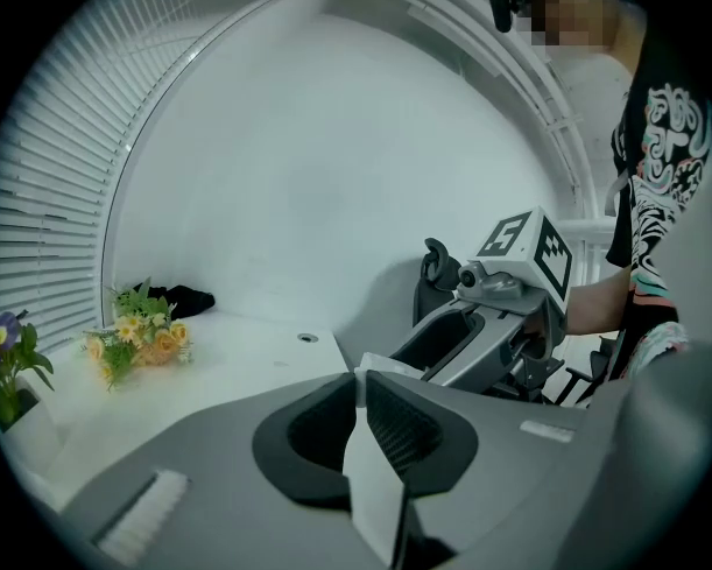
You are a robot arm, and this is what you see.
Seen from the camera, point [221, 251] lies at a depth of 0.513 m.
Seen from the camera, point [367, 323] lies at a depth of 0.698 m.
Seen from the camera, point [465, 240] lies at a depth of 0.800 m.
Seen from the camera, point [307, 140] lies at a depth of 0.534 m.
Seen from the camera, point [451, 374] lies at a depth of 0.092 m.
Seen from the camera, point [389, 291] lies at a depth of 0.710 m.
